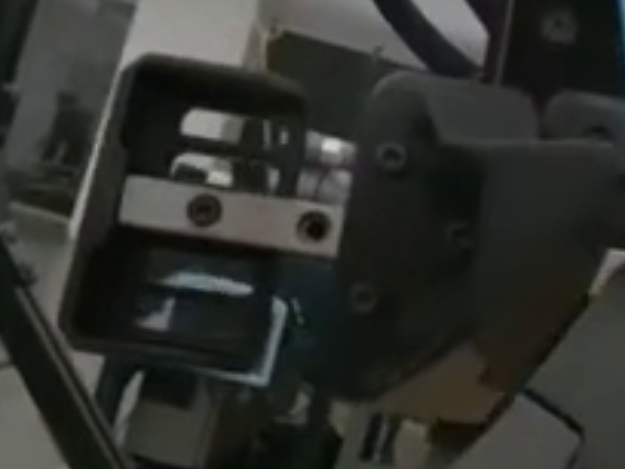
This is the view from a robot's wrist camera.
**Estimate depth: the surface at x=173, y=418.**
2725 mm.

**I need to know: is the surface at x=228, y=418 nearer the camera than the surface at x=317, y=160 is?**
No.

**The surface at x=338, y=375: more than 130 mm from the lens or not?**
Yes.

